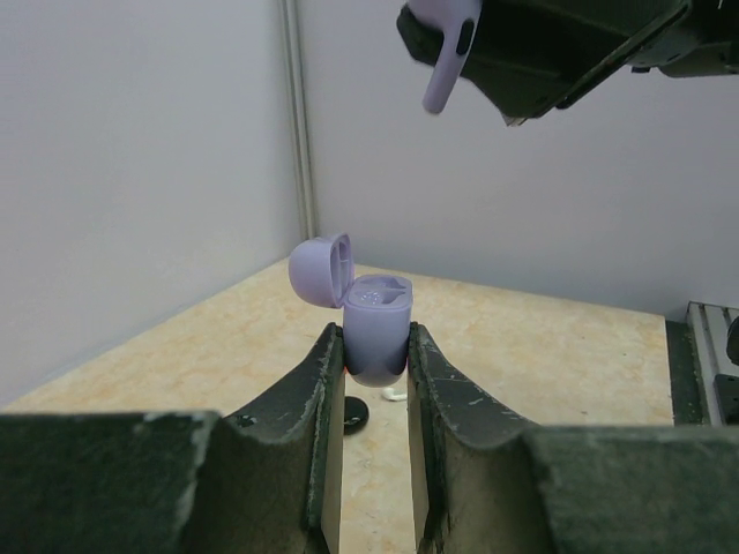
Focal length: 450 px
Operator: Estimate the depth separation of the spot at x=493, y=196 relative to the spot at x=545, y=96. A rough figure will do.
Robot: 65 cm
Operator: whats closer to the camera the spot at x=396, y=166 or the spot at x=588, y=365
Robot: the spot at x=588, y=365
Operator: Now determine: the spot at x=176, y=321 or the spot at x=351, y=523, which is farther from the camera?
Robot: the spot at x=176, y=321
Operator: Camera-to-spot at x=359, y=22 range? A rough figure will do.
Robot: 80 cm
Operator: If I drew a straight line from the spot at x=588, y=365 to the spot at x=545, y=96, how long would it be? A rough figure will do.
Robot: 51 cm
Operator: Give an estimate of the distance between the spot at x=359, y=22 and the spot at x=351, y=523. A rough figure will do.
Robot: 79 cm
